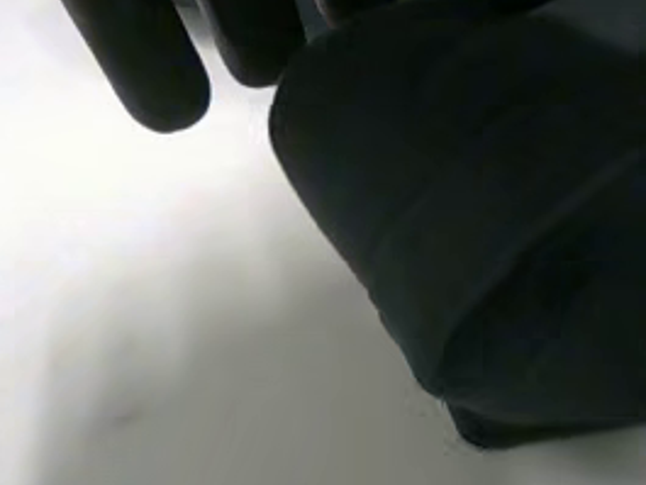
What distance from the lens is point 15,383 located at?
0.699ft

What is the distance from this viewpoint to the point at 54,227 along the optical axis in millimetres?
269

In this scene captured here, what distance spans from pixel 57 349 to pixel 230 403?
49 millimetres

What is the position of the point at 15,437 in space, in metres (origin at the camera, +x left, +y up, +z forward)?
(0.059, -0.038, 0.198)

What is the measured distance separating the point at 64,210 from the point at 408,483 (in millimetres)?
149

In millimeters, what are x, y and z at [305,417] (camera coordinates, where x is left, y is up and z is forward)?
(3, -33, 183)

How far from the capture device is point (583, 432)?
162 mm

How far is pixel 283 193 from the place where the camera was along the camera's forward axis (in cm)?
25.8

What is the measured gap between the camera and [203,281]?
0.230m

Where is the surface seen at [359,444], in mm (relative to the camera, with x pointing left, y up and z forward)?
(-7, -36, 174)

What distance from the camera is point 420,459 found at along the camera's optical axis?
167mm

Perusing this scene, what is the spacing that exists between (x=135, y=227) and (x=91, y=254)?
1.3cm

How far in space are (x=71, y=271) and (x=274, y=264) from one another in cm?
5.3

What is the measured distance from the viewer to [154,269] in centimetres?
23.9

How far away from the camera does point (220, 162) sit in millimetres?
283

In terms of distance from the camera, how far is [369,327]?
202 millimetres

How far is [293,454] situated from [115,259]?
0.091 meters
